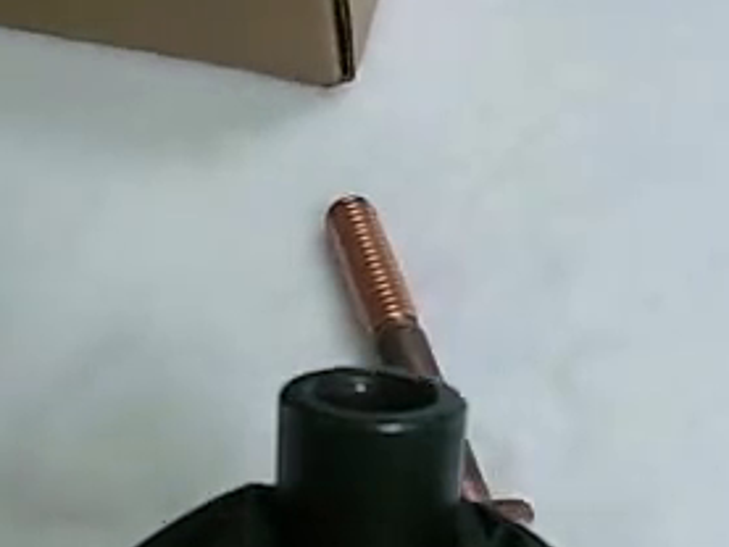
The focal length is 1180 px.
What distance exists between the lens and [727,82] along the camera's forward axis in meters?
0.235

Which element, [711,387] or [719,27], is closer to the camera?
[711,387]

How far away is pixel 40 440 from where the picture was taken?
0.211m

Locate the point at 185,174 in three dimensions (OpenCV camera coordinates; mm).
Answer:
(-35, -19, 234)

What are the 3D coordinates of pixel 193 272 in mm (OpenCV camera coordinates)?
(-32, 0, 225)

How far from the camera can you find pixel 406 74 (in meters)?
0.241

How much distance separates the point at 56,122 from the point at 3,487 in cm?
7.6

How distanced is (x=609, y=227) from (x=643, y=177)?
0.042 ft

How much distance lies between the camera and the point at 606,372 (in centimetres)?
21.0

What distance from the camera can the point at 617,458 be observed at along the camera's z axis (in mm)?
203

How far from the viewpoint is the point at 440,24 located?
0.808ft

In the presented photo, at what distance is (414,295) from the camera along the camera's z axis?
22.0cm

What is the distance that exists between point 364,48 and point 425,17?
0.59 inches

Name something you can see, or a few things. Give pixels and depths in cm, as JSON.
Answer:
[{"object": "black sleeve", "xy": [367, 511], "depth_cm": 12.1}]

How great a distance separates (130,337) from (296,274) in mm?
33

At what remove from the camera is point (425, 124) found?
236mm

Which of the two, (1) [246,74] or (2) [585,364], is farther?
(1) [246,74]
